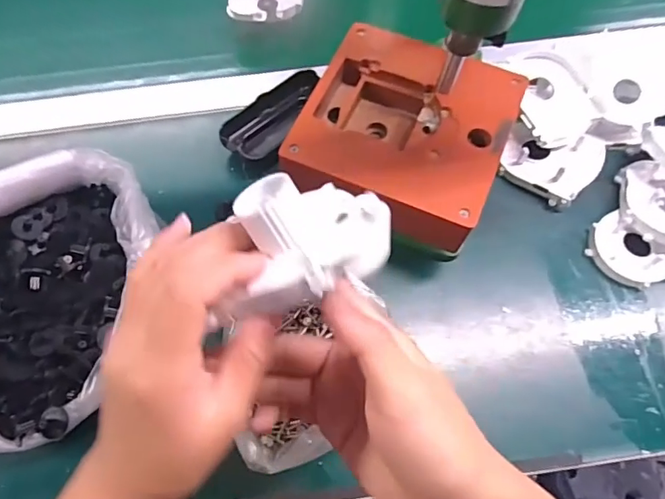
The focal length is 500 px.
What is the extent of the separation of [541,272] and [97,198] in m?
0.361

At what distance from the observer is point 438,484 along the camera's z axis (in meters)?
0.199

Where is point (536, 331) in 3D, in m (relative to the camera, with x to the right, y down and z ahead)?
(0.156, 0.064, 0.398)

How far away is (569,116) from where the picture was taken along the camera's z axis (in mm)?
444

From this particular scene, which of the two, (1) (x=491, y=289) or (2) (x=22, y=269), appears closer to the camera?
(2) (x=22, y=269)

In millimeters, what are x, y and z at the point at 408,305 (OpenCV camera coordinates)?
(60, 45, 407)

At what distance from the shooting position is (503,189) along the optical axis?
1.469ft

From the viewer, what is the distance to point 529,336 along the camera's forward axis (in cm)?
39.6

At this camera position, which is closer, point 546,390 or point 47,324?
point 47,324

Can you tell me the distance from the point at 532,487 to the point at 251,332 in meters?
0.144

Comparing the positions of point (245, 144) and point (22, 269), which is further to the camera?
point (245, 144)

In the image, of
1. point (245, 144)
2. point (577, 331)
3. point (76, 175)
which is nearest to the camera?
point (76, 175)

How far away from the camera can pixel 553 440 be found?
365mm

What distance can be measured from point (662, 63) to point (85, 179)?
486mm

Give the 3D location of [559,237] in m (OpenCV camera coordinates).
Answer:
(0.185, -0.009, 0.430)

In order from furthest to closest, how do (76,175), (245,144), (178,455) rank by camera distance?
(245,144) → (76,175) → (178,455)

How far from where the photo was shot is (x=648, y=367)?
0.390m

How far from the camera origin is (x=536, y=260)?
0.423 meters

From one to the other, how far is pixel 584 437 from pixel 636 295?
0.125 meters

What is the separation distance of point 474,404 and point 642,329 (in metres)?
0.144

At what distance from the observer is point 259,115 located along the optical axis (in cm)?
44.8

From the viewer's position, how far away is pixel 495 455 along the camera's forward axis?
0.221 meters

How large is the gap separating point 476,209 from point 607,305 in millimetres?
146
